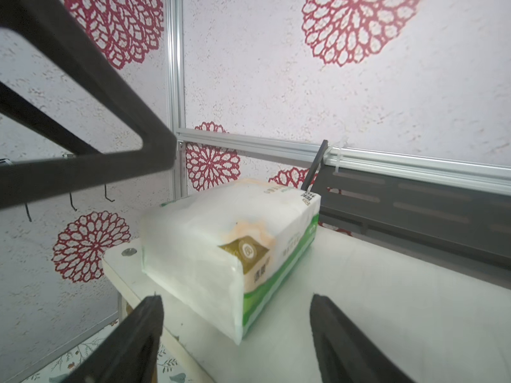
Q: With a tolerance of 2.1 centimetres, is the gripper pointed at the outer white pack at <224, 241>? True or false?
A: true
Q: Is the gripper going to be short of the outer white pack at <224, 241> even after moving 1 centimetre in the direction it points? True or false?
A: true
